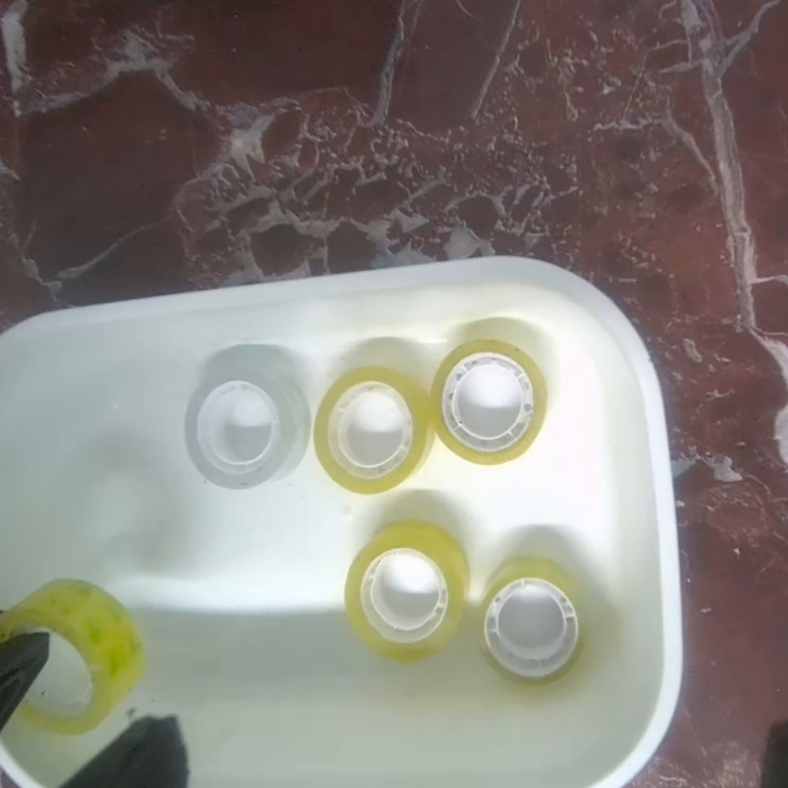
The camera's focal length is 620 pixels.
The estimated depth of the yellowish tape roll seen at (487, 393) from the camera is 24.5 cm.
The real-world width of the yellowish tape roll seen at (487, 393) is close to 4.4 cm.
